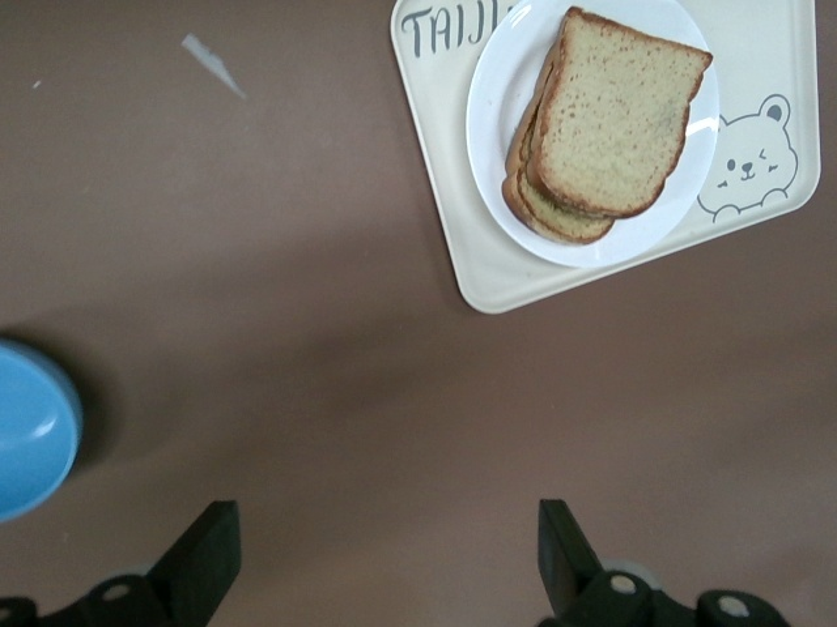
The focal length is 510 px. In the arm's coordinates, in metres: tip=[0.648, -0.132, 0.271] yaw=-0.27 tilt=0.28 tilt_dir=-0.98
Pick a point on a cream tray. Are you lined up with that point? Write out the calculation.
Cream tray: at (496, 281)
Spot straight below the gripper: (339, 309)
Error right in the picture ≈ 0.138 m
Error up in the picture ≈ 0.015 m
Picture right, in the arm's axes = (cos(yaw), sin(yaw)) = (cos(-0.27), sin(-0.27)) = (0.964, -0.267)
Picture up, in the arm's axes = (-sin(yaw), cos(yaw)) = (0.267, 0.964)
Move = error right × picture right + error up × picture up = 0.138 × (0.964, -0.267) + 0.015 × (0.267, 0.964) = (0.137, -0.022) m
Goal = tip + move = (0.648, -0.132) + (0.137, -0.022) = (0.785, -0.154) m
Length of the move = √(0.137² + (-0.022)²) = 0.139 m
Lined up (within 0.02 m)? 0.139 ≥ 0.02, so no
